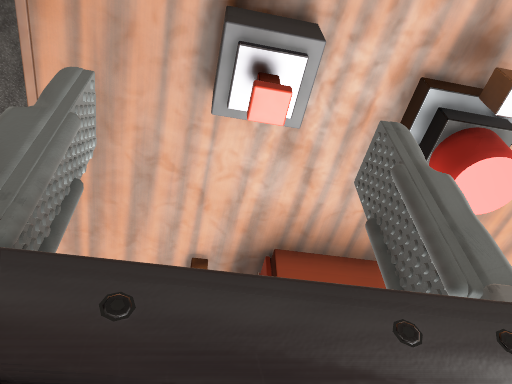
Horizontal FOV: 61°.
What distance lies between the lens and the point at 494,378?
0.063m

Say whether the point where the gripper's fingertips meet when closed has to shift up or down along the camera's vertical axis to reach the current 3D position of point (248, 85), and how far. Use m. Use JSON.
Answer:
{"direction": "up", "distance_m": 0.086}

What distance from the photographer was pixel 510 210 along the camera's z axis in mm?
644

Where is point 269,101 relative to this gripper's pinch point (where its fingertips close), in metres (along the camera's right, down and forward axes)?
(0.019, -0.061, 0.243)

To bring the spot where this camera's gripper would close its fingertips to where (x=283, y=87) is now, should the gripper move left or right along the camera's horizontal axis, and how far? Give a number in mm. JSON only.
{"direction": "right", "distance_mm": 31}

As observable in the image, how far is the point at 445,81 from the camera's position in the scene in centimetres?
51.2

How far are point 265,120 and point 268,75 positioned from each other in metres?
0.052

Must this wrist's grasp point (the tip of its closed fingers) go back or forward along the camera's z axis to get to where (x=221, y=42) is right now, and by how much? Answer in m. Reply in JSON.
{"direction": "forward", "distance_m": 0.288}

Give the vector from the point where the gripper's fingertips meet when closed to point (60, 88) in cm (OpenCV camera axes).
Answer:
(-4.8, -0.8, -3.0)

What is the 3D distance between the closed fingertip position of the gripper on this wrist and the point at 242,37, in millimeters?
295

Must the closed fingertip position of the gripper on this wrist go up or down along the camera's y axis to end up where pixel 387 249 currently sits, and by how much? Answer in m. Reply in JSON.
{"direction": "down", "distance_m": 0.038}

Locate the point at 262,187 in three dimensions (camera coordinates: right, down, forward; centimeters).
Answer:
(0.9, -0.6, 60.0)

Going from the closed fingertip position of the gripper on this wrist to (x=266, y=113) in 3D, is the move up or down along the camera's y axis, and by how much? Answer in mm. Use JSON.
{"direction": "up", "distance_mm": 52}

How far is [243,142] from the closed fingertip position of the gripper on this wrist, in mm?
405

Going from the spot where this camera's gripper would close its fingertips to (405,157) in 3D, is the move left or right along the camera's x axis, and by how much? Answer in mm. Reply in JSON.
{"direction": "right", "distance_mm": 52}

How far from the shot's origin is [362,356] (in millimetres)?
62

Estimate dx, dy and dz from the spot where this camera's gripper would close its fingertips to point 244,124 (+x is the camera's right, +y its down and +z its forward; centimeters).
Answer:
(-0.8, -6.3, 38.7)

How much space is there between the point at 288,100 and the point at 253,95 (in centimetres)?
3.2

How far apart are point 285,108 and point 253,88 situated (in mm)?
35

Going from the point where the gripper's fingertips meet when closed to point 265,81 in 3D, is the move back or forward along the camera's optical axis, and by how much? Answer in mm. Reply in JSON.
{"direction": "forward", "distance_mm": 262}
